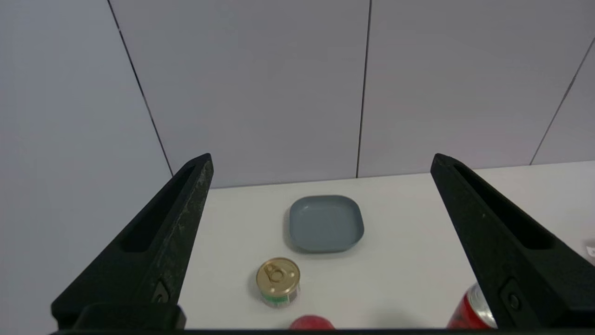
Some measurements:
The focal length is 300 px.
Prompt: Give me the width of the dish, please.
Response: 137 mm.

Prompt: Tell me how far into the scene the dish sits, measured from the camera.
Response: 564 mm.

